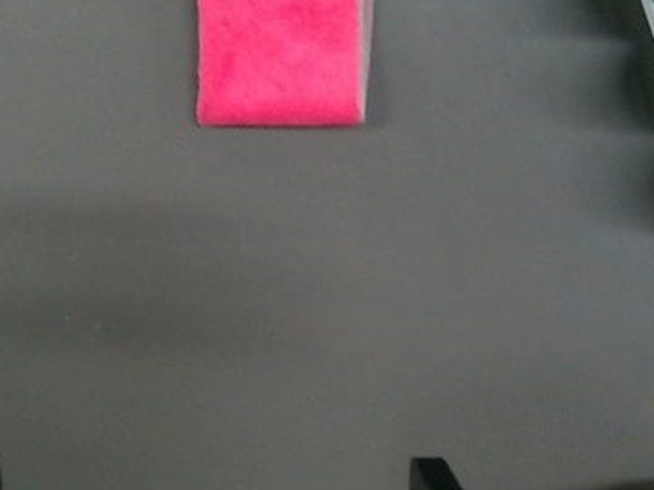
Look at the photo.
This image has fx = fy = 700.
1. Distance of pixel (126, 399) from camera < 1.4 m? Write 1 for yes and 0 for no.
1
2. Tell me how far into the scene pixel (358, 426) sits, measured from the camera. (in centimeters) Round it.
59 cm
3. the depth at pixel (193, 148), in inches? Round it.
21 in
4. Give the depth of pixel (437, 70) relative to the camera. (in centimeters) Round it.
51 cm
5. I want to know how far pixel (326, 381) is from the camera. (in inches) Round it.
23 in
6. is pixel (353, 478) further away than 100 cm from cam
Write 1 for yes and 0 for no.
0
